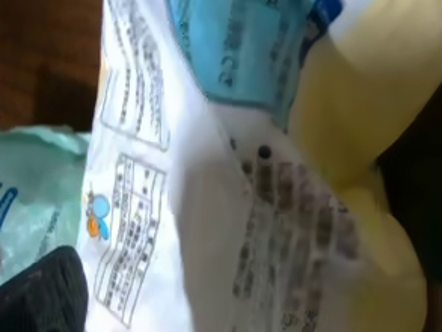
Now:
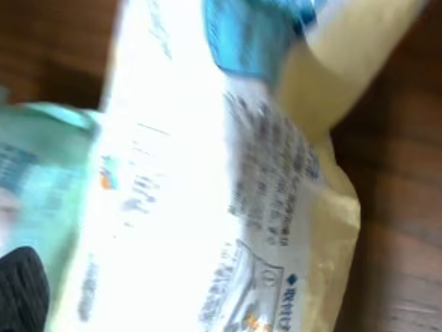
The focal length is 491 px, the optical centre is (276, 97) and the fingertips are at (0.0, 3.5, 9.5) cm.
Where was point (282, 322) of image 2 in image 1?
out of view
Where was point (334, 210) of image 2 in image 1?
[383, 301]
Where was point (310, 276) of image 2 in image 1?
out of view
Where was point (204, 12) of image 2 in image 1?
[172, 8]
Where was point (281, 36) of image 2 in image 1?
[289, 33]
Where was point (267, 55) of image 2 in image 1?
[267, 65]
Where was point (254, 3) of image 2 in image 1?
out of view
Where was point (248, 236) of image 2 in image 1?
out of view
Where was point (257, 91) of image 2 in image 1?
[252, 126]
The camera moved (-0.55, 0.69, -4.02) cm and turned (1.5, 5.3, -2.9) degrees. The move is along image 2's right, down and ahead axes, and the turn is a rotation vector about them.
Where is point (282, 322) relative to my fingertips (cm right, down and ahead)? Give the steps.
In image 1: out of view, so can't triangulate
Estimated depth ≈ 11.1 cm
Right of the camera = (x − centre x) × depth ÷ focal length = (282 − 276) × 11.1 ÷ 491 = 0.1 cm
Down from the camera = (y − centre y) × depth ÷ focal length = (322 − 97) × 11.1 ÷ 491 = 5.1 cm
Offset = (right, down, depth) − fingertips = (0.1, 5.1, 11.1) − (0.0, 3.5, 9.5) = (0.1, 1.6, 1.6) cm
Would the fingertips close on that exact spot? no
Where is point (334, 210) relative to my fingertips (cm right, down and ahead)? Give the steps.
In image 1: (383, 301)
Lens distortion: small
Corrected for the turn = (383, 301) rotated by (-1.5, -5.3, 2.9) degrees = (327, 317)
Parallax in y = 317 − 210 = 107 px
Pixels from centre = 317 − 97 = 220 px
Depth = (focal length × move down − pixels from centre × move ahead) ÷ parallax = (491 × 0.69 − 220 × (-4.02)) ÷ 107 = (338.79 − (-884.4)) ÷ 107 = 1223.19 ÷ 107 = 11.4 cm
Right of the camera = (x − centre x) × depth ÷ focal length = (334 − 276) × 11.4 ÷ 491 = 1.3 cm
Down from the camera = (y − centre y) × depth ÷ focal length = (210 − 97) × 11.4 ÷ 491 = 2.6 cm
Offset = (right, down, depth) − fingertips = (1.3, 2.6, 11.4) − (0.0, 3.5, 9.5) = (1.3, -0.9, 1.9) cm
Would the fingertips close on that exact spot? no
